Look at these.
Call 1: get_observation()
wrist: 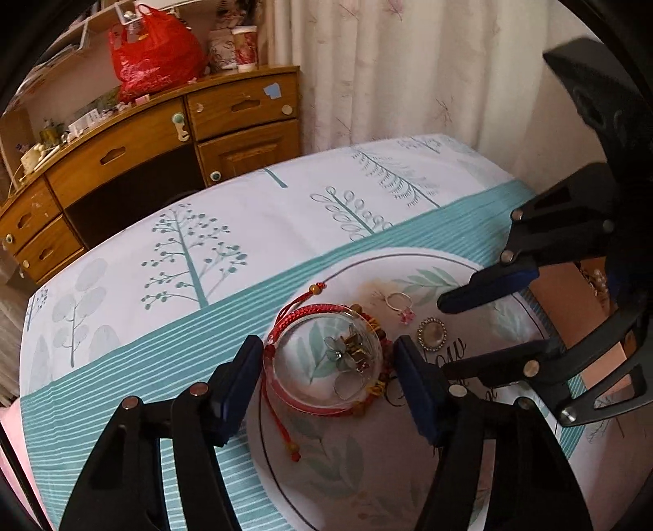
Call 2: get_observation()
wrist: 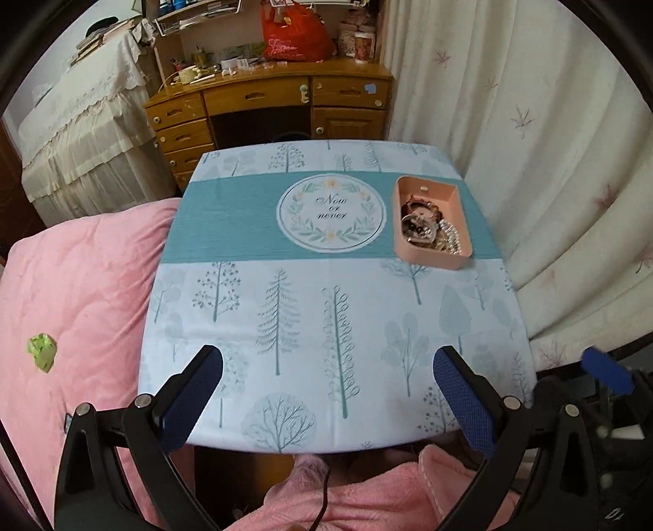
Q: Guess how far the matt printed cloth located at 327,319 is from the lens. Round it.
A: 36 cm
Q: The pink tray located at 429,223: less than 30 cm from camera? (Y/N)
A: N
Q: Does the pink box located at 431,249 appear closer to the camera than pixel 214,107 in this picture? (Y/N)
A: Y
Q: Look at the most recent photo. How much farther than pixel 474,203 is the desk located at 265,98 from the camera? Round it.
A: 40 cm
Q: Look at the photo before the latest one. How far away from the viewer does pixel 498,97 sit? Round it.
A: 25 cm
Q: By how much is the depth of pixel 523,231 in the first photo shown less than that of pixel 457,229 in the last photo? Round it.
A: 32 cm
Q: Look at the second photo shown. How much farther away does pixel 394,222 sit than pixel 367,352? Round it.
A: 10 cm
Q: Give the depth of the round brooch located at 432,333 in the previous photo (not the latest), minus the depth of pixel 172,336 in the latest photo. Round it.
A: -20 cm
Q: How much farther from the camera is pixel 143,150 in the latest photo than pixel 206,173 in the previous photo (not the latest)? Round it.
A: 30 cm
